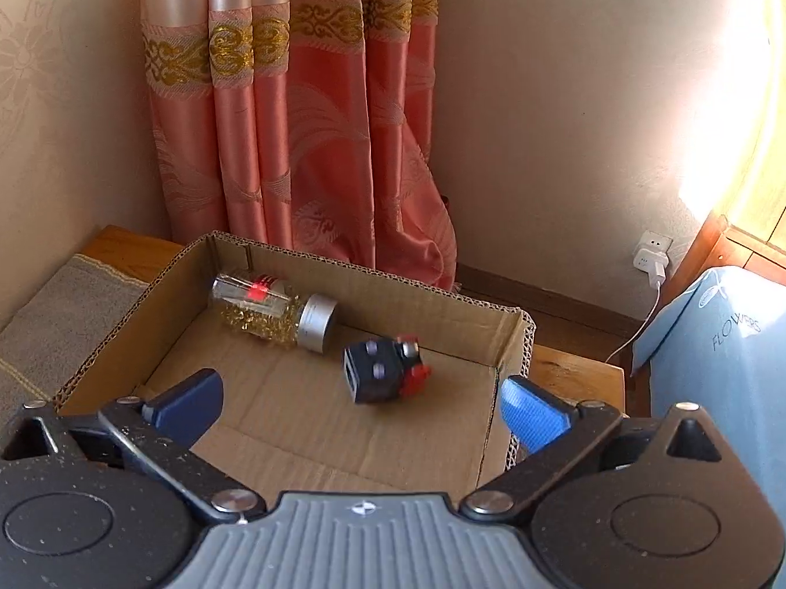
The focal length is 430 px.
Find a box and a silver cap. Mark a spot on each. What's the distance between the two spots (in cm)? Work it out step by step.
Box: at (289, 429), depth ≈ 27.7 cm
Silver cap: at (318, 311), depth ≈ 30.2 cm
Difference in the image plane ≈ 8.1 cm
Depth difference = 30.2 − 27.7 = 2.5 cm
Straight-line distance = √(difference in the image plane² + depth difference²) = √(8.1² + 2.5²) = 8.5 cm
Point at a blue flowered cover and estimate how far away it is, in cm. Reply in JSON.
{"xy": [727, 347], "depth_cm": 54.0}
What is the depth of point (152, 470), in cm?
6.3
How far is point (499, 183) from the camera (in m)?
0.955
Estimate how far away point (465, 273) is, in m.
1.140
